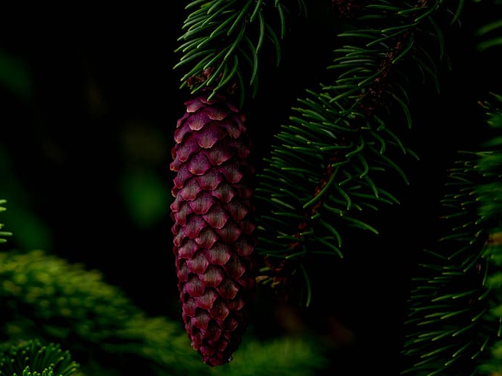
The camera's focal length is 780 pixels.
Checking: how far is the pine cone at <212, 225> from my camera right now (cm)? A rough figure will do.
31
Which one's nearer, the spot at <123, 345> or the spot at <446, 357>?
spot at <446, 357>
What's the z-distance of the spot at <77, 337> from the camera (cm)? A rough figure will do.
38
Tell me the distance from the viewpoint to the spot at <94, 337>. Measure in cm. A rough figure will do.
38
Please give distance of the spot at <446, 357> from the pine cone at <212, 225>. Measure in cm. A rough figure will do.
11
